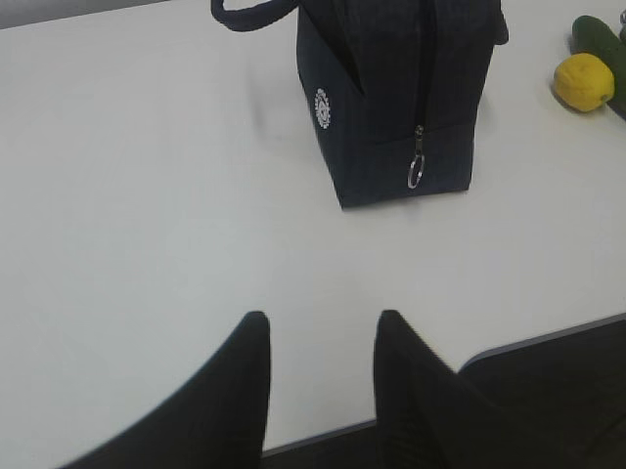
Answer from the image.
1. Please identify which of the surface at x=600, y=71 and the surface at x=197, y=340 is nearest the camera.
the surface at x=197, y=340
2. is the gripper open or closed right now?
it's open
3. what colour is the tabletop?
the tabletop is white.
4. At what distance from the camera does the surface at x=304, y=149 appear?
46.6 cm
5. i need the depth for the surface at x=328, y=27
34.4 cm
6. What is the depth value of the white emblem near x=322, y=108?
40.9 cm
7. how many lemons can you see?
there's just one lemon.
